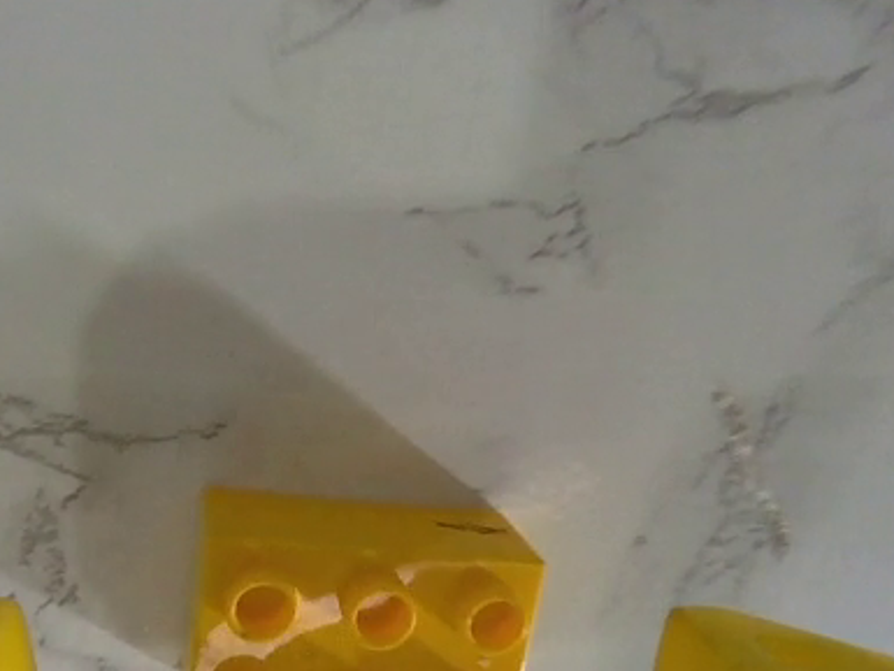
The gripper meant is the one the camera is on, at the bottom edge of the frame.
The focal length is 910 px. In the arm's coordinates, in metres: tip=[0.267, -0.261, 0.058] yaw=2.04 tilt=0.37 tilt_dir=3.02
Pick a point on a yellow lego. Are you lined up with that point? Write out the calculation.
Yellow lego: pixel (363, 628)
Spot straight below the gripper: (306, 555)
Gap right in the image ≈ 0.007 m
Gap up in the image ≈ -0.010 m
Image right, in the arm's axes = (cos(yaw), sin(yaw)) = (cos(2.04), sin(2.04)) = (-0.452, 0.892)
Image up, in the arm's axes = (-sin(yaw), cos(yaw)) = (-0.892, -0.452)
Move = gap right * image right + gap up * image up = 0.007 * (-0.452, 0.892) + (-0.010) * (-0.892, -0.452) = (0.006, 0.011) m
Goal = tip + move = (0.267, -0.261) + (0.006, 0.011) = (0.273, -0.250) m
Distance to move = sqrt(0.006^2 + 0.011^2) = 0.013 m
Lined up (within 0.02 m)? 0.013 < 0.02, so yes
